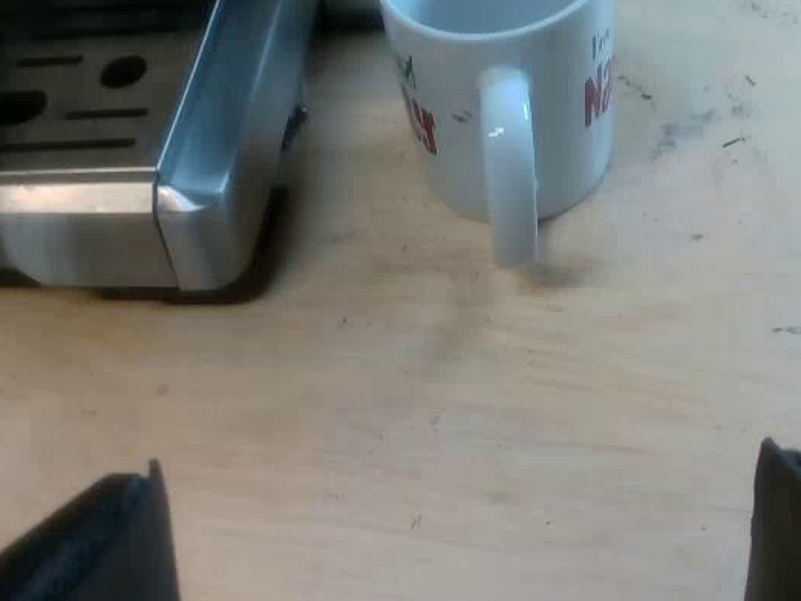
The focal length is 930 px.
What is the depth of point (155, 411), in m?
0.351
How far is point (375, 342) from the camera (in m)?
0.354
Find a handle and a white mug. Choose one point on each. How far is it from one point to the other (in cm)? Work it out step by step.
Handle: at (504, 88), depth ≈ 30.1 cm
White mug: at (501, 39), depth ≈ 29.7 cm
Gap across the image ≈ 1.5 cm
Depth gap = 30.1 - 29.7 = 0.4 cm
Straight-line distance = sqrt(gap across the image^2 + depth gap^2) = sqrt(1.5^2 + 0.4^2) = 1.6 cm
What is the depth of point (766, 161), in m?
0.375
